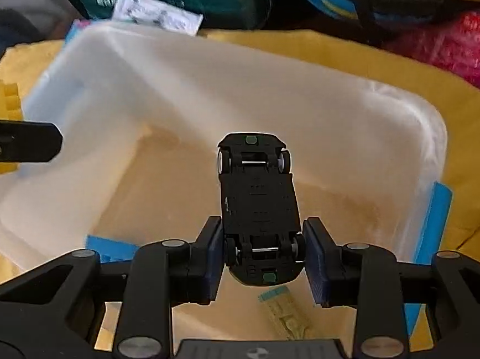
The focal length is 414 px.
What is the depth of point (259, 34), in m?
0.396
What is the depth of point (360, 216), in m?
0.327
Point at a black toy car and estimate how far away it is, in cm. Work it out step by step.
Pixel: (258, 197)
Endpoints: (221, 212), (297, 206)
Size in pixels = sqrt((297 - 221)**2 + (212 - 206)**2) = 76 px
True size ~ 2.6 cm
Depth = focal length * true size / size in pixels = 414 * 2.6 / 76 = 14.2 cm
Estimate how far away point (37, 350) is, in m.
0.050
